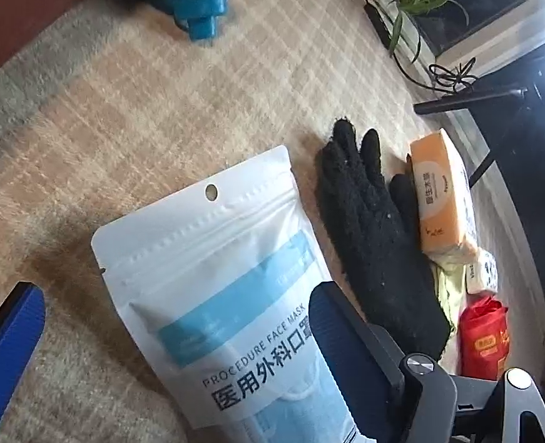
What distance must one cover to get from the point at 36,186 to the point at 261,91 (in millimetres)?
175

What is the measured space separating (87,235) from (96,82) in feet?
0.27

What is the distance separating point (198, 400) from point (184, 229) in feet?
0.27

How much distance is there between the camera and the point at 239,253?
0.19 meters

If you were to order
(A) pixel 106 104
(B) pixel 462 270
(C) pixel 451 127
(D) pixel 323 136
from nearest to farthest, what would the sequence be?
(A) pixel 106 104 < (D) pixel 323 136 < (B) pixel 462 270 < (C) pixel 451 127

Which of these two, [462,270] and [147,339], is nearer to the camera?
[147,339]

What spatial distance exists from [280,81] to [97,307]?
0.21 m

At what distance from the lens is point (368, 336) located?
9.2 centimetres

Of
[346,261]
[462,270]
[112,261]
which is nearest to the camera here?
[112,261]

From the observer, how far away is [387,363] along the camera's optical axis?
83mm

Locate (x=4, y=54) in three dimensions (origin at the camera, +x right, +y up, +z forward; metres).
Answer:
(-0.113, 0.072, 0.125)

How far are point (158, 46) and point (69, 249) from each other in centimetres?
13.7

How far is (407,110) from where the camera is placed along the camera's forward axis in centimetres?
46.7

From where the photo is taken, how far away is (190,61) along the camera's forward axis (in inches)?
8.90

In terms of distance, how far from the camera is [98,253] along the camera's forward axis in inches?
5.85

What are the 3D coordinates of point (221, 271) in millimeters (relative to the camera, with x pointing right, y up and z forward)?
(-23, -24, 180)

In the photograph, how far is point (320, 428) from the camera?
196 mm

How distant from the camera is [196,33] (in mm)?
211

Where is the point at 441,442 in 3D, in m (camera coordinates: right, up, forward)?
(0.034, -0.041, 0.059)

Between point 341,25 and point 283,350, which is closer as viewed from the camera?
point 283,350

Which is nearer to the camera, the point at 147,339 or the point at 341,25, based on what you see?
the point at 147,339

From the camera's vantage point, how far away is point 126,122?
7.25 inches
